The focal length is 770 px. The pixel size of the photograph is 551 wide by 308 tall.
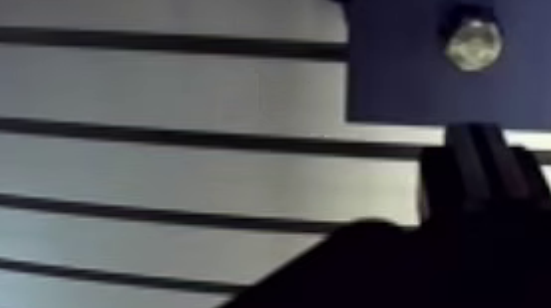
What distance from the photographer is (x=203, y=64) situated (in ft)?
1.077

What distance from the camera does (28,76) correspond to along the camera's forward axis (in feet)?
1.118

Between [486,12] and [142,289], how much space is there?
0.269m

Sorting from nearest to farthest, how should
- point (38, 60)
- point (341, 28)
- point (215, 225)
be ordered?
point (341, 28) → point (38, 60) → point (215, 225)

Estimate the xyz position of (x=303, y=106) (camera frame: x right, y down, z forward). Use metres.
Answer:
(0.012, -0.021, 0.336)

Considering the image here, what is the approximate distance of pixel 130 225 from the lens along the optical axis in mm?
390

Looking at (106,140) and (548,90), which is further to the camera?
(106,140)

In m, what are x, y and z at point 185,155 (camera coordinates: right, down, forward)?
(-0.042, 0.001, 0.359)

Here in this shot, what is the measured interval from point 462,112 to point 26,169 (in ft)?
0.749

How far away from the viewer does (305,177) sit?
361mm

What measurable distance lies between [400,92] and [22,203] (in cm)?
23.6

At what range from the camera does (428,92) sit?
24.3 centimetres

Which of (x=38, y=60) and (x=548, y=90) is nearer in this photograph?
(x=548, y=90)

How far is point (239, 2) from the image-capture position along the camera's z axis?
1.012 ft

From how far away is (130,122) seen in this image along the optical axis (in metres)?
0.350

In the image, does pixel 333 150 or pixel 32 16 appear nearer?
pixel 32 16

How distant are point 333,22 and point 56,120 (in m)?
0.141

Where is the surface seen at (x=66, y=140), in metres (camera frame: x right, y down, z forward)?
(-0.101, -0.006, 0.361)

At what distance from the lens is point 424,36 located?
9.11 inches

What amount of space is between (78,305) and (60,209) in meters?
0.073

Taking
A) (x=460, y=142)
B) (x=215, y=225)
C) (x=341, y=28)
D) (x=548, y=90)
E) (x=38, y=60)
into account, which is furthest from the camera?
(x=215, y=225)

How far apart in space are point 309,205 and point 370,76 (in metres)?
0.139

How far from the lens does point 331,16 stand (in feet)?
1.011
